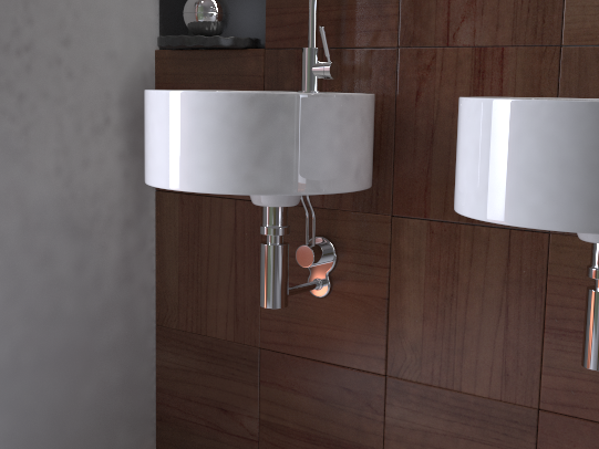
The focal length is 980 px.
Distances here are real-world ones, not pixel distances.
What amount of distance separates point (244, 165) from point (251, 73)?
1.67 feet

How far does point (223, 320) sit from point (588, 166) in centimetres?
111

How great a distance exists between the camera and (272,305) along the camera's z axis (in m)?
1.85

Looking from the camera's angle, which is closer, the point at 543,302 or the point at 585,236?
the point at 585,236

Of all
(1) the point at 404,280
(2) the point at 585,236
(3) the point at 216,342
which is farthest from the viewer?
(3) the point at 216,342

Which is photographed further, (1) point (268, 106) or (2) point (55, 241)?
(2) point (55, 241)

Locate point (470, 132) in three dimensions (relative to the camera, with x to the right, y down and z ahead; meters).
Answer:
(0.24, -0.13, 1.37)

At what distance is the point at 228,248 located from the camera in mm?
2139

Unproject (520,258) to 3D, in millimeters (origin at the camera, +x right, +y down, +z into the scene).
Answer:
(390, 60, 1737)

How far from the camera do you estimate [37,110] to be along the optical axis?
196 centimetres

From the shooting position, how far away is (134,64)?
216cm

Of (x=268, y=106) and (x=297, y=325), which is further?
(x=297, y=325)

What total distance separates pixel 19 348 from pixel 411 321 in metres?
0.79

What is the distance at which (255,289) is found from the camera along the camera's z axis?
2.10 metres

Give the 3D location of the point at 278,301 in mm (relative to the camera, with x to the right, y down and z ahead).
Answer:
(-40, 145, 1850)

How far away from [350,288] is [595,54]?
0.65m

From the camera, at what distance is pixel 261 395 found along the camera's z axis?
212 centimetres

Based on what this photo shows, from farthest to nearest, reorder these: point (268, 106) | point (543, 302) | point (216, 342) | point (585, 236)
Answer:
point (216, 342) → point (543, 302) → point (268, 106) → point (585, 236)

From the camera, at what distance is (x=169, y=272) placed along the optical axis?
2251 millimetres

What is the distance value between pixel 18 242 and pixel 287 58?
0.66 m

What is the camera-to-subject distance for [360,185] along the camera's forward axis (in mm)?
1701

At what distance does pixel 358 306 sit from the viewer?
6.40 ft

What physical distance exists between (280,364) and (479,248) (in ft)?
1.77
